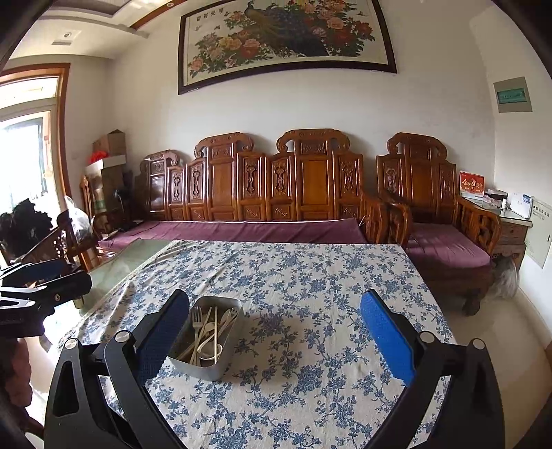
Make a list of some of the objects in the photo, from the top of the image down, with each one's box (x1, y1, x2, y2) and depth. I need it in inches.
- wooden sofa: [92, 129, 388, 243]; 56.6 in
- cardboard box: [92, 130, 126, 156]; 63.1 in
- wooden armchair: [376, 133, 500, 315]; 36.3 in
- cardboard box: [84, 155, 126, 214]; 59.8 in
- gray plastic tray: [168, 296, 244, 381]; 12.5 in
- fork: [190, 306, 203, 365]; 18.7 in

